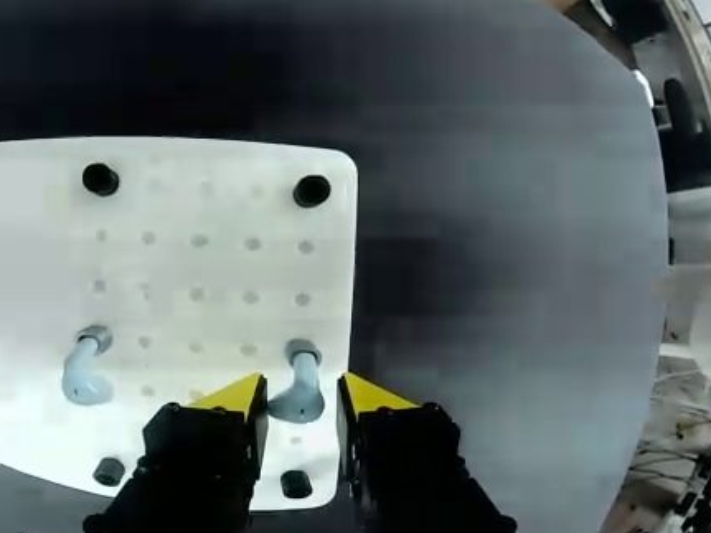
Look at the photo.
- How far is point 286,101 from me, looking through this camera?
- 135 mm
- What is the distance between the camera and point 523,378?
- 181 mm
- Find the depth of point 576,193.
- 198 mm
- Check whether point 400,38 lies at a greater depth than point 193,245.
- yes
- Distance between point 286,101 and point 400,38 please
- 75 mm
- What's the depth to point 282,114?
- 135 mm
